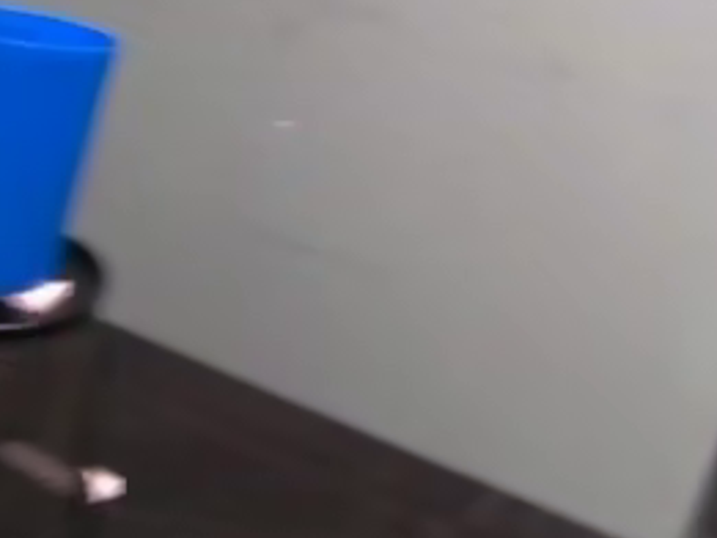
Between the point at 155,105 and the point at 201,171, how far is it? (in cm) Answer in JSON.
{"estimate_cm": 6.5}

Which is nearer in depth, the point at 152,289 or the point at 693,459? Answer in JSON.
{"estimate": "point at 693,459"}

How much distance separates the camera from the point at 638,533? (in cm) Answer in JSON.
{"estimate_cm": 80.1}

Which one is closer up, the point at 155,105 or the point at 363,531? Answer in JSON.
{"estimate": "point at 363,531"}

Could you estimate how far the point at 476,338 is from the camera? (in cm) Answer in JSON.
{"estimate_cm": 80.3}

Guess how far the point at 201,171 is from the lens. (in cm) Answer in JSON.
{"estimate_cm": 85.1}

